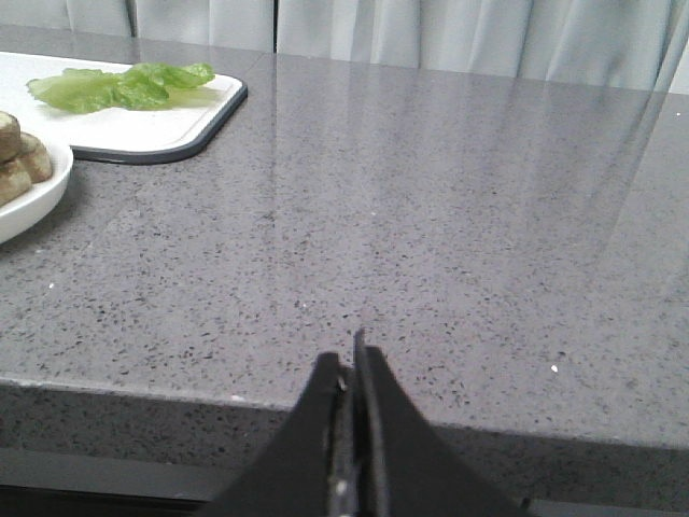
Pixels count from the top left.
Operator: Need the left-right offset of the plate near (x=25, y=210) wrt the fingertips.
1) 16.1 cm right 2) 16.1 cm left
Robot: 2
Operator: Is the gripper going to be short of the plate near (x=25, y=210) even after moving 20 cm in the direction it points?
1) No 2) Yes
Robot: 1
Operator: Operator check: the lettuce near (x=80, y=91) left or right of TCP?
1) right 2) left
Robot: 2
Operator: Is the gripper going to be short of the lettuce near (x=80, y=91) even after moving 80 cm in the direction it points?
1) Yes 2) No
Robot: 2
